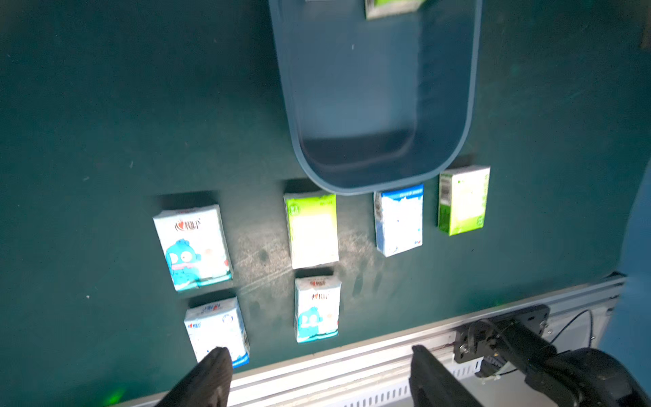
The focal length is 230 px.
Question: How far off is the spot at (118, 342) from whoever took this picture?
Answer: Roughly 25.2cm

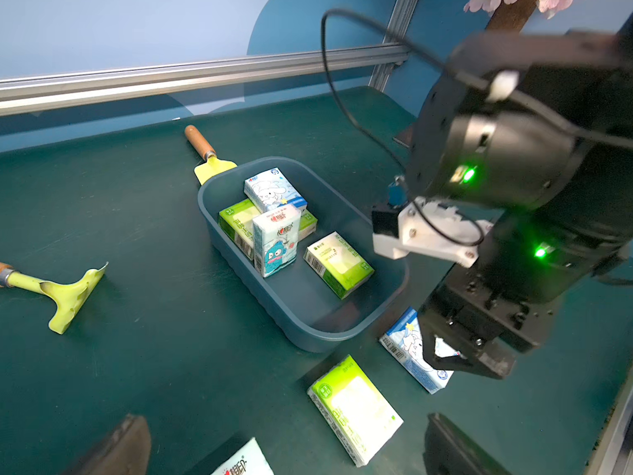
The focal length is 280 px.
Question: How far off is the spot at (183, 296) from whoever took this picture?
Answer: Roughly 29.2cm

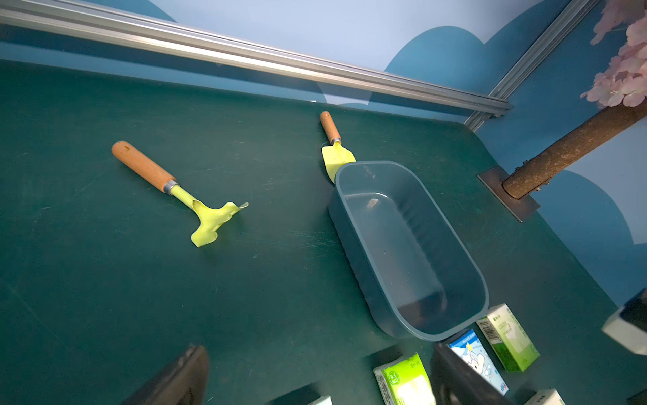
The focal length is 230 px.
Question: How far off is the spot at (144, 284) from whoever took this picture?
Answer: Roughly 23.1cm

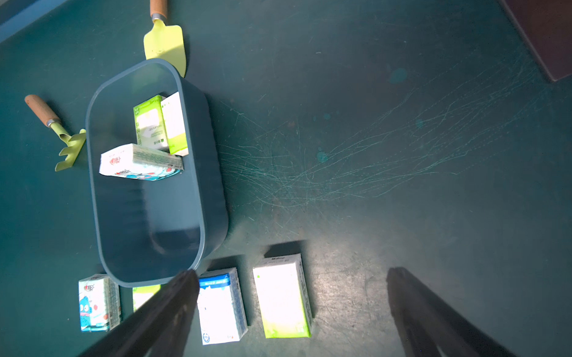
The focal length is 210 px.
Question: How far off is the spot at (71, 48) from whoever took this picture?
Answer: Roughly 39.3cm

